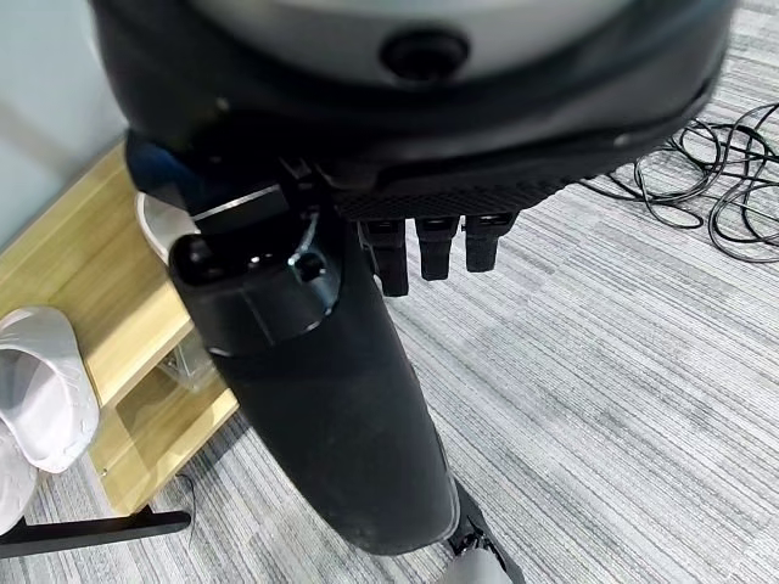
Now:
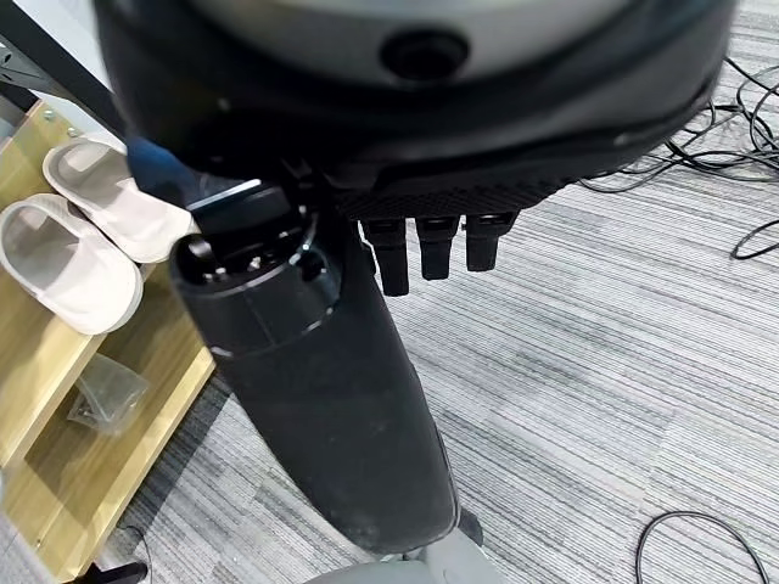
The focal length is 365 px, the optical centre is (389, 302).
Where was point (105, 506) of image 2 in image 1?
[170, 455]
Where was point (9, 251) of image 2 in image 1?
[147, 211]
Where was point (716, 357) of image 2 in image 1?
out of view
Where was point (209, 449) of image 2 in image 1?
hidden
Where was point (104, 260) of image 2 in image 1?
hidden
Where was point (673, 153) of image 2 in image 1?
out of view
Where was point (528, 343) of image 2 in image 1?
[617, 405]
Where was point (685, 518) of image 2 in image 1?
out of view
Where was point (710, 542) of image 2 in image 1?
out of view
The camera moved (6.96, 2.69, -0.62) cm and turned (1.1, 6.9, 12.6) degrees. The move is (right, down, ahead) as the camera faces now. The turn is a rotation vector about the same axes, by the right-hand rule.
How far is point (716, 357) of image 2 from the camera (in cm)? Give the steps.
In image 1: out of view, so can't triangulate
Depth by eye ≈ 48.4 cm
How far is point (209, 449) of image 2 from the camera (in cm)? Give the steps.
In image 1: hidden, so can't triangulate
Depth by eye ≈ 63.3 cm
